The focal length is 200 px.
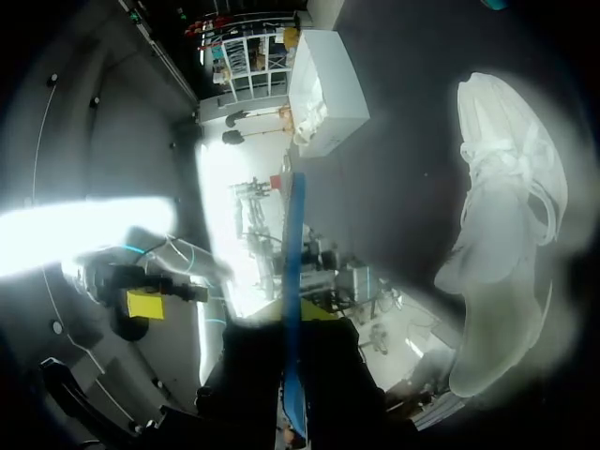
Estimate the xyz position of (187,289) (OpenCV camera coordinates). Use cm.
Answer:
(-14.7, 8.6, 23.7)

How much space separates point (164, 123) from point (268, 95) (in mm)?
2773

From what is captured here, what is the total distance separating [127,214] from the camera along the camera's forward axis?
1.704 m

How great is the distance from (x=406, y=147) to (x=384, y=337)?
237.5cm

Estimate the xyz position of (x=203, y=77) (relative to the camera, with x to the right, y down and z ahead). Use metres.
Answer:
(-2.366, -3.971, 3.723)

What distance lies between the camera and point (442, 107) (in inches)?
6.59

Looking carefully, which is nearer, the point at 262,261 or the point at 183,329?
the point at 262,261

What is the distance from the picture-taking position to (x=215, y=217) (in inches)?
188.58

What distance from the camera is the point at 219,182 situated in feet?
15.451

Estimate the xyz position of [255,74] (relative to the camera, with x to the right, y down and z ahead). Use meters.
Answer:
(-0.827, -3.343, 3.329)

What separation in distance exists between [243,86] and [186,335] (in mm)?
6049

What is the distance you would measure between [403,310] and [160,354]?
360.9 cm

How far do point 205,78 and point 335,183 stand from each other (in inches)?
216.02

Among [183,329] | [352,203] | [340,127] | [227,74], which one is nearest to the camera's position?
[340,127]

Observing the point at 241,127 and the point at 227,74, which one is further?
the point at 241,127

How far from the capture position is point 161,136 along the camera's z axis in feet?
10.876

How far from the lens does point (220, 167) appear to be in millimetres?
4668

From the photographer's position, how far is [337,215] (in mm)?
751

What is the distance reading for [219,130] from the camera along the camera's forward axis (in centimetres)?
456.2

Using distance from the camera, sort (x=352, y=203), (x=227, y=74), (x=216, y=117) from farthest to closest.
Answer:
(x=216, y=117) > (x=227, y=74) > (x=352, y=203)

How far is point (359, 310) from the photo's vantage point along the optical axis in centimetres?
264.4

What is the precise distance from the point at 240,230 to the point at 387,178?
142.0cm

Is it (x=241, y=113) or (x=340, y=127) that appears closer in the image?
(x=340, y=127)
